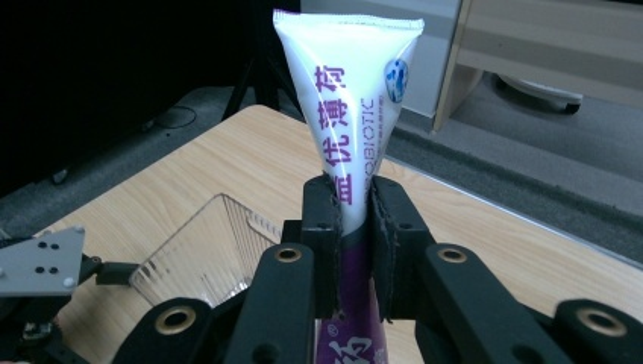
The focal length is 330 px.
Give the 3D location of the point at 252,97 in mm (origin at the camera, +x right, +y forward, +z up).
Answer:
(-383, 1845, 470)

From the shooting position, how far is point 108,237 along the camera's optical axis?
1.252ft

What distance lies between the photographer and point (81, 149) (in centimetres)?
138.2

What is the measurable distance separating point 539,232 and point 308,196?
14.85 inches

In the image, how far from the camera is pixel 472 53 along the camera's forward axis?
120.6 cm

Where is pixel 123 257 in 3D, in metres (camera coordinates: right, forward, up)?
(-0.218, 0.362, -0.083)

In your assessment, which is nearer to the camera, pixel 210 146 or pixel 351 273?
pixel 351 273

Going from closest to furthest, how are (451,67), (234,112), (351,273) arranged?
(351,273)
(451,67)
(234,112)

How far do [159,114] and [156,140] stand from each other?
0.426 feet

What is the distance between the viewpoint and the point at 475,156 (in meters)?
1.341

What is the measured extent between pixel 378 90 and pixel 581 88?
4.319 feet

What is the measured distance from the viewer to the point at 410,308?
3.10 inches

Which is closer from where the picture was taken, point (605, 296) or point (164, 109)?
point (605, 296)

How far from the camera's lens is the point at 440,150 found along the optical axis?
1.391 m

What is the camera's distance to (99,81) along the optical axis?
4.318ft

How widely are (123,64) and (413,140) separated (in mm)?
1268

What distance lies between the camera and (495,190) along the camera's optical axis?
1218 mm

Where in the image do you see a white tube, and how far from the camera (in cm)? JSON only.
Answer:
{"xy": [351, 114], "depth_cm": 8.4}
